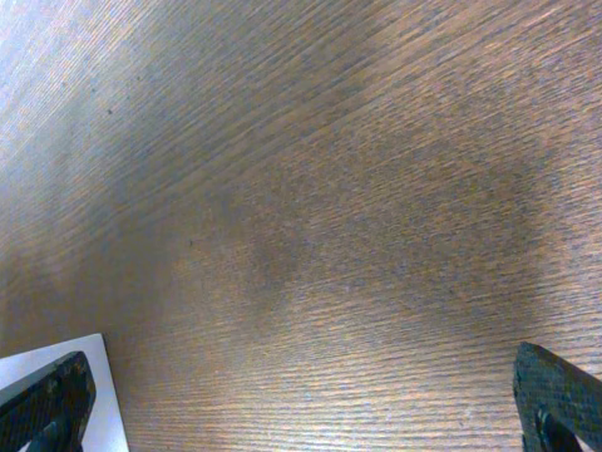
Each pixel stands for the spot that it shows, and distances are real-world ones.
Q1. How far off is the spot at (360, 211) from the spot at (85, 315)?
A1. Roughly 20.7 cm in a straight line.

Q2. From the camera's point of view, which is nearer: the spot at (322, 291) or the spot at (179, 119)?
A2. Should be the spot at (322, 291).

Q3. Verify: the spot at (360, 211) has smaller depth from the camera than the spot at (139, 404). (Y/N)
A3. Y.

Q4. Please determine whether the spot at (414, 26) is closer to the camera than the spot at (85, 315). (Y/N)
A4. Y.

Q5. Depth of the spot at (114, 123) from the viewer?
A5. Around 23.3 cm.

